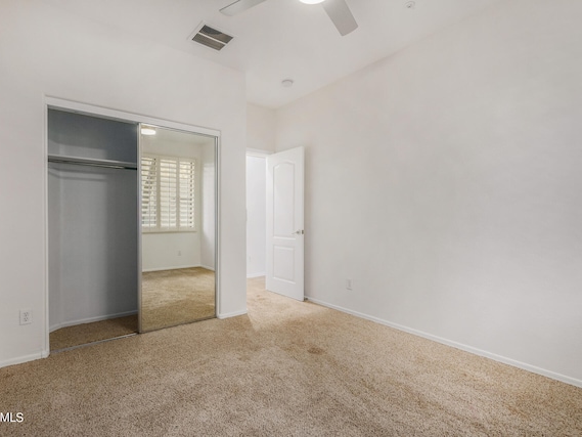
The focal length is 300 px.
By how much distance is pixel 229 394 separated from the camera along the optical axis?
6.50 ft

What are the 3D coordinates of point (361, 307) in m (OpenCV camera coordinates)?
(0.84, 1.06, 3.64)

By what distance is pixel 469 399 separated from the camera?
2016 millimetres

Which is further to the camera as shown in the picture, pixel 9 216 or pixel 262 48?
pixel 262 48

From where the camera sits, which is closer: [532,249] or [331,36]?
[532,249]

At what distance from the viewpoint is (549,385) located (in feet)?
7.33

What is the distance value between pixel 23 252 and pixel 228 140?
2.21m

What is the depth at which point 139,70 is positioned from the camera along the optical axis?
2907 mm

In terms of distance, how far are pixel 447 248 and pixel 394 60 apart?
6.74 feet

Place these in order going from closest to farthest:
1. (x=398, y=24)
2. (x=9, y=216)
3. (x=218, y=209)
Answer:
(x=9, y=216), (x=398, y=24), (x=218, y=209)

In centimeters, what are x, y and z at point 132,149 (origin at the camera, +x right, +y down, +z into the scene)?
(-181, -78, 336)

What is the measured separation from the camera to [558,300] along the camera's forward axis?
7.59 ft

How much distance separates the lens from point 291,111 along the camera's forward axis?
15.1 ft

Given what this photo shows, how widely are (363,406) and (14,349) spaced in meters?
2.65

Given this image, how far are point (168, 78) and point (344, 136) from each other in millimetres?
2138

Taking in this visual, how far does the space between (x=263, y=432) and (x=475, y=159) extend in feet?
8.80

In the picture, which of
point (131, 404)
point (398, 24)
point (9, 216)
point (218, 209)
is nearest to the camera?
point (131, 404)

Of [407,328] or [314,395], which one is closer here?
[314,395]

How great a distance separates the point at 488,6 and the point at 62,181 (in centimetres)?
428

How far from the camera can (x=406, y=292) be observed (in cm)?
322

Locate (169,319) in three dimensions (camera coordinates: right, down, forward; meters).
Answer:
(-1.32, 1.09, 3.20)

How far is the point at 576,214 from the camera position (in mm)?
2249

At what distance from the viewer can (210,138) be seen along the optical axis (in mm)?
3447
